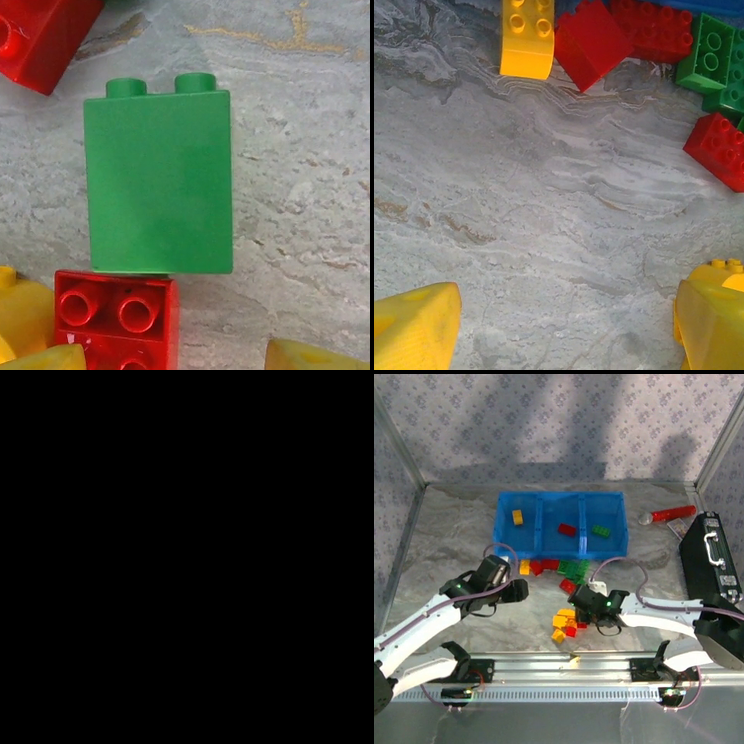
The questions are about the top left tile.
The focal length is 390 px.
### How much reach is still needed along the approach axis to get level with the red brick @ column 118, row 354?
0.6 cm

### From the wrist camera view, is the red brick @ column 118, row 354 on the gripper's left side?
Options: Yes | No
Yes

